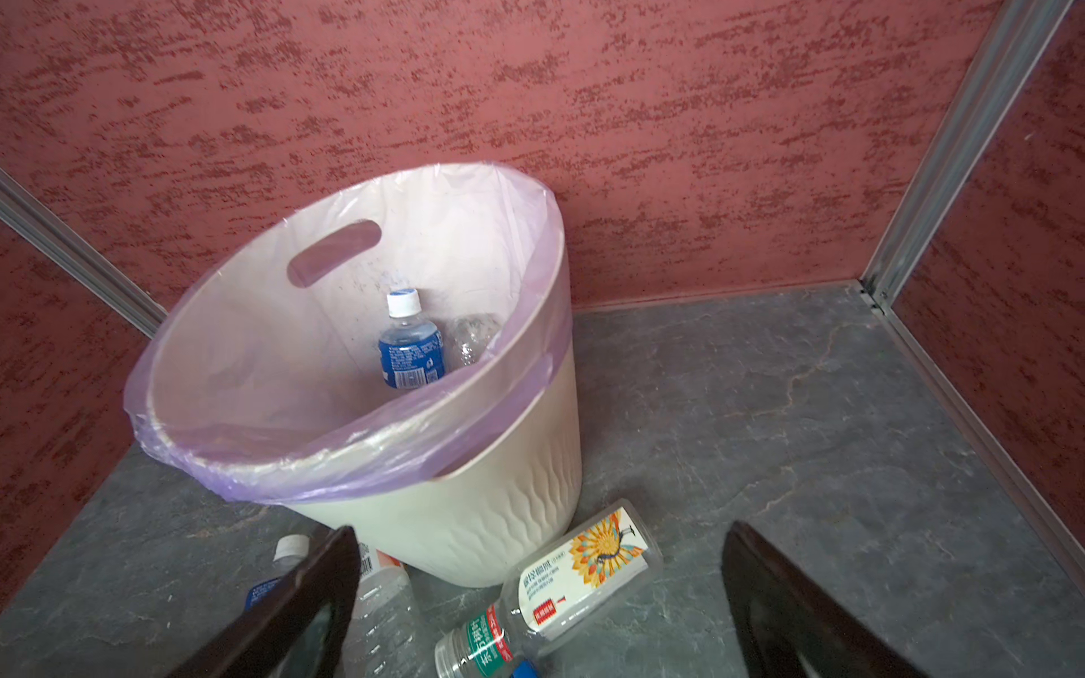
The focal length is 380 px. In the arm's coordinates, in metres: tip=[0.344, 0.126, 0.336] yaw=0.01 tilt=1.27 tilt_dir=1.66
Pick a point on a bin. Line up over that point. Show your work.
Bin: at (469, 510)
Where the gripper would land: below the image
Gap right in the image: about -0.068 m
Gap up in the image: about 0.062 m
Image right, in the arm's axes = (cos(yaw), sin(yaw)) = (cos(0.01), sin(0.01)) = (1.000, 0.010)
Image up, in the arm's axes = (-sin(yaw), cos(yaw)) = (-0.010, 1.000)
Move = gap right * image right + gap up * image up = -0.068 * (1.000, 0.010) + 0.062 * (-0.010, 1.000) = (-0.069, 0.061) m
Target = tip + move = (0.344, 0.126) + (-0.069, 0.061) = (0.275, 0.187) m
Distance to move = sqrt((-0.069)^2 + 0.061^2) = 0.092 m
Lined up before moving (within 0.02 m)? 0.092 >= 0.02, so no
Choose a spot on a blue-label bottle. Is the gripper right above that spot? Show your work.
Blue-label bottle: at (408, 346)
Where the gripper would land: below the image
Gap right in the image: about -0.158 m
Gap up in the image: about 0.226 m
Image right, in the arm's axes = (cos(yaw), sin(yaw)) = (cos(0.01), sin(0.01)) = (1.000, 0.010)
Image up, in the arm's axes = (-sin(yaw), cos(yaw)) = (-0.010, 1.000)
Move = gap right * image right + gap up * image up = -0.158 * (1.000, 0.010) + 0.226 * (-0.010, 1.000) = (-0.160, 0.224) m
Target = tip + move = (0.344, 0.126) + (-0.160, 0.224) = (0.184, 0.350) m
Distance to move = sqrt((-0.160)^2 + 0.224^2) = 0.275 m
Lined up (within 0.02 m)? 0.275 >= 0.02, so no
